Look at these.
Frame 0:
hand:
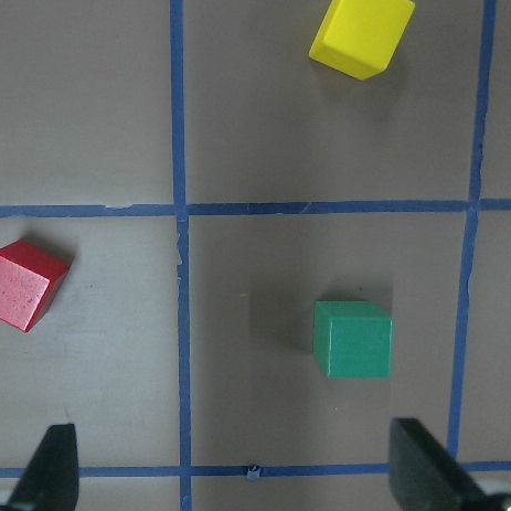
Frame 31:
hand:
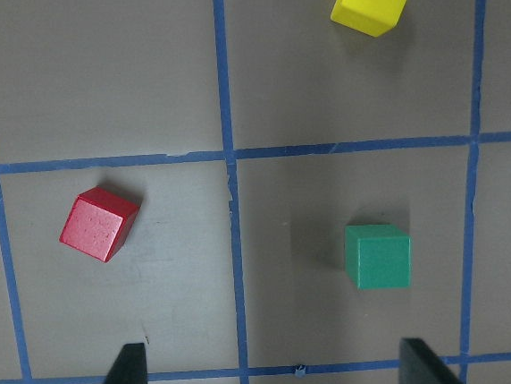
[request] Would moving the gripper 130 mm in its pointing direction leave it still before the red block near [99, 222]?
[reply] yep
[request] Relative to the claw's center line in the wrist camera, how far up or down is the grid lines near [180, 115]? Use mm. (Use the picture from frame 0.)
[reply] Around 136 mm up, I think.
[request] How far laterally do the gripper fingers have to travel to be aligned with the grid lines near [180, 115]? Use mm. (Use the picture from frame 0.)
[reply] 22 mm left to line up with the grid lines near [180, 115].
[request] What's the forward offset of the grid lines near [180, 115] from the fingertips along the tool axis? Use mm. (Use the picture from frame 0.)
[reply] That'd be 268 mm.
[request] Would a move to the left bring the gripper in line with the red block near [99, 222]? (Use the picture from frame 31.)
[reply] yep
